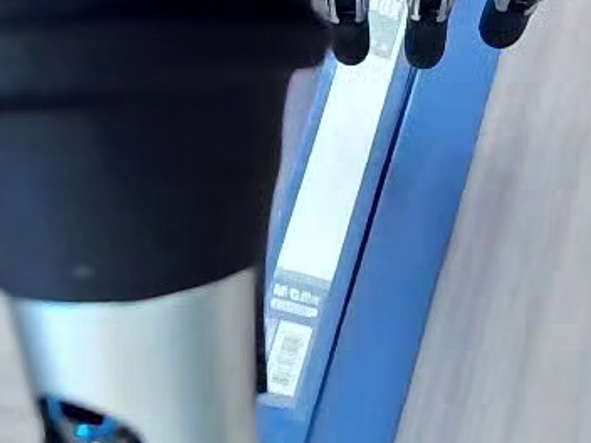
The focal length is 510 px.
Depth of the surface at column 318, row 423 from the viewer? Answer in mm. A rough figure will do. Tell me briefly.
Around 233 mm.

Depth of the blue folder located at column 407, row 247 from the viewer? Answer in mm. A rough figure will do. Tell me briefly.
Around 240 mm.

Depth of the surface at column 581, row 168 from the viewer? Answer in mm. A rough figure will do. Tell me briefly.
Around 179 mm.

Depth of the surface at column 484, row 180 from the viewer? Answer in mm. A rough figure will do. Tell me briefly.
Around 236 mm.

